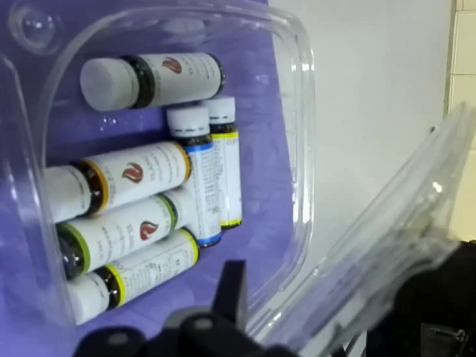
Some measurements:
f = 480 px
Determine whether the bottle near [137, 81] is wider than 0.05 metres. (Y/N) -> N.
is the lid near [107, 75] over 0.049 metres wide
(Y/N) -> N.
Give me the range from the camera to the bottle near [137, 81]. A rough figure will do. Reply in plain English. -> It's about 0.21 metres away.
